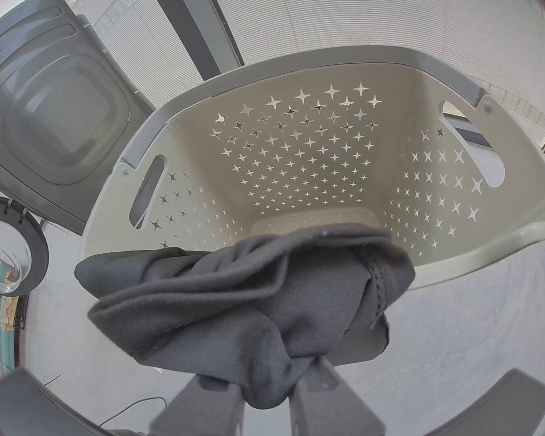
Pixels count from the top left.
* **measured depth of point x=227, y=140:** 256 millimeters
* **measured depth of point x=417, y=198:** 216 millimeters
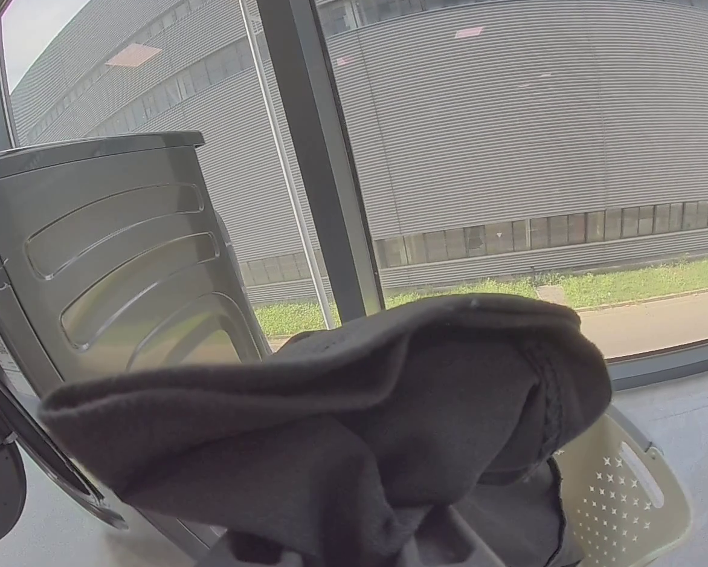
* **measured depth of the machine at x=110, y=263:** 299 millimeters
* **measured depth of point x=518, y=153:** 560 millimeters
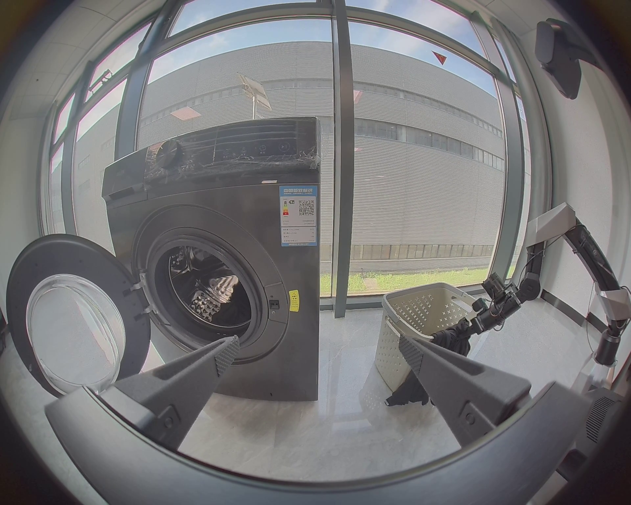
* **measured depth of point x=372, y=244:** 949 millimeters
* **measured depth of point x=307, y=144:** 249 millimeters
